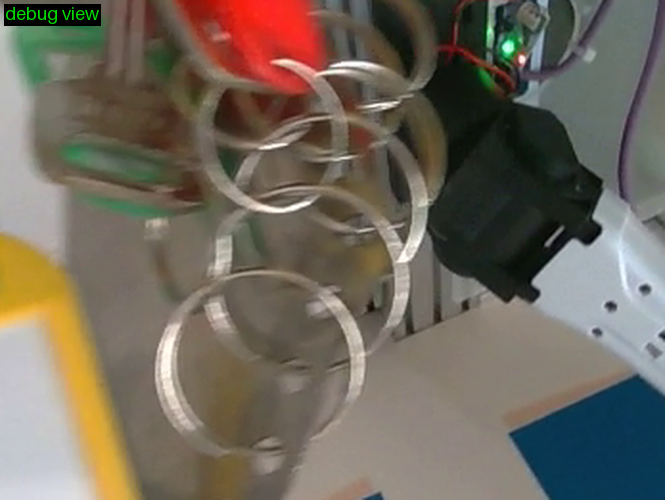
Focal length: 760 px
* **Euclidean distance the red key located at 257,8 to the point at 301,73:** 0.9 cm
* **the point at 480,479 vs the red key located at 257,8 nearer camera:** the red key located at 257,8
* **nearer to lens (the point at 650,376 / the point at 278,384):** the point at 278,384
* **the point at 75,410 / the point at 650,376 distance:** 38.7 cm
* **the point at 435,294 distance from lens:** 71.3 cm
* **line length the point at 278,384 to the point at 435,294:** 62.8 cm
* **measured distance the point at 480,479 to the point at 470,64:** 36.7 cm
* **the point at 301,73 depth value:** 8.9 cm
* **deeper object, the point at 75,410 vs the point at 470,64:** the point at 470,64
